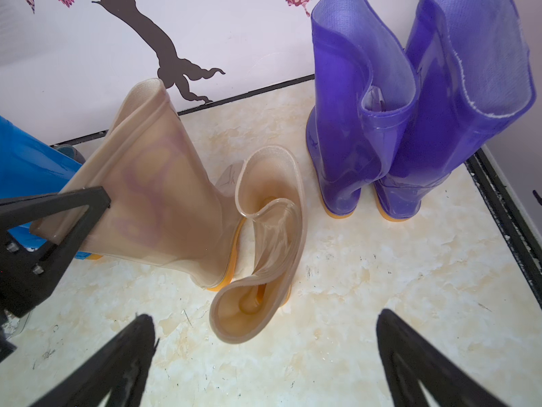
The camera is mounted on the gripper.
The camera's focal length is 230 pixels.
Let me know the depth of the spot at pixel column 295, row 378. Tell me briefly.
Its depth is about 13.6 inches.

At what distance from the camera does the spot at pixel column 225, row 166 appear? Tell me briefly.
I'd say 20.6 inches.

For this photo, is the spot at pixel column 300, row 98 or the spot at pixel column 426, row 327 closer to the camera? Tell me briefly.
The nearer one is the spot at pixel column 426, row 327.

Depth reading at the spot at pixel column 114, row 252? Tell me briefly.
It's roughly 8.3 inches from the lens.

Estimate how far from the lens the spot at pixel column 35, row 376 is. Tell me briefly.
Roughly 17.0 inches from the viewpoint.

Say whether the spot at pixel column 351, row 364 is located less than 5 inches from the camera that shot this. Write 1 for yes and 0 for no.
0

